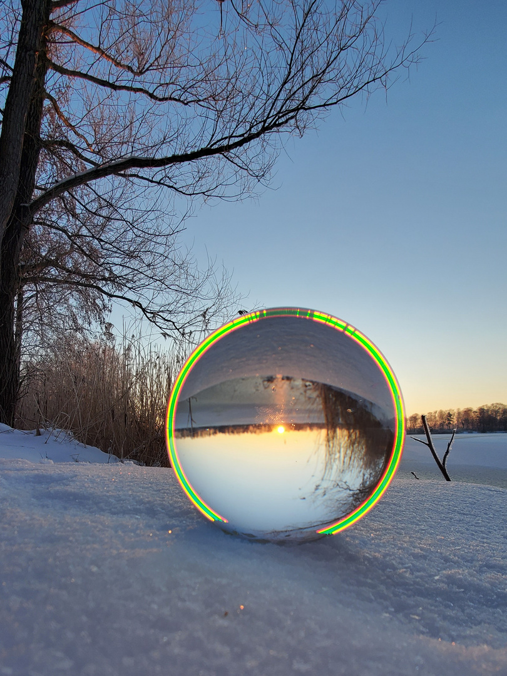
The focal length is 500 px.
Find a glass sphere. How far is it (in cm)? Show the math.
Location: (285, 425)
Opposite edges: (177, 476), (394, 377)
Apparent span = √((394 − 177)² + (476 − 377)²) = 239 px
Real span ≈ 8.0 cm
Depth = focal length × real span / apparent span = 500 × 8.0 / 239 = 16.7 cm
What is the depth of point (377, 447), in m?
0.168
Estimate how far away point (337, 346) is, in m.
0.171
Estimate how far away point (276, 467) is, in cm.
16.2
